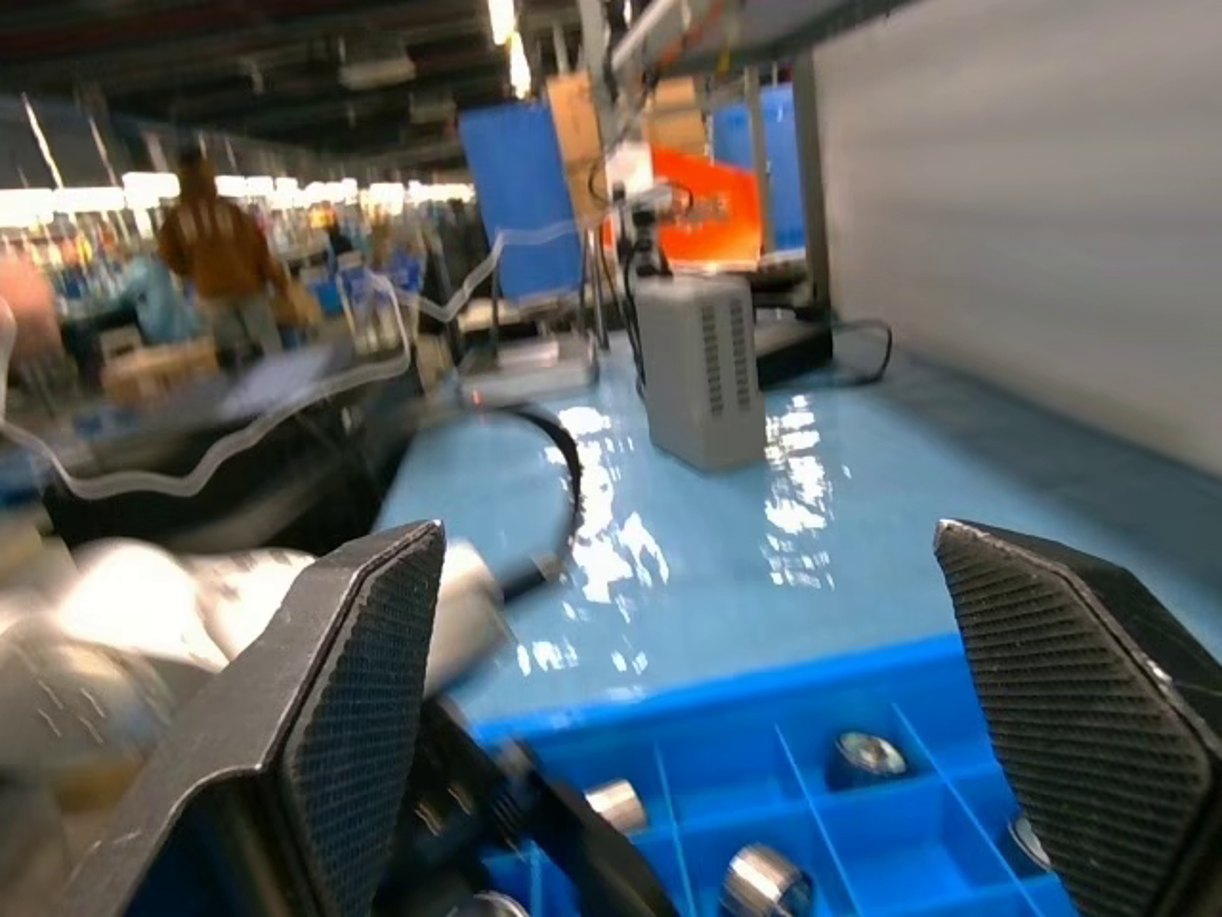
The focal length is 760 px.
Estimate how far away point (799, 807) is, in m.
0.283
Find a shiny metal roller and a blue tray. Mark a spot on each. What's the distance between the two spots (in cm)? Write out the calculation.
Shiny metal roller: pixel (766, 887), depth ≈ 26.1 cm
Blue tray: pixel (770, 734), depth ≈ 32.0 cm
Offset in the image plane ≈ 3.5 cm
Depth offset = 32.0 - 26.1 = 5.9 cm
Distance = √(offset in the image plane² + depth offset²) = √(3.5² + 5.9²) = 6.9 cm
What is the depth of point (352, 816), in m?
0.069
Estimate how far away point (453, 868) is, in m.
0.185
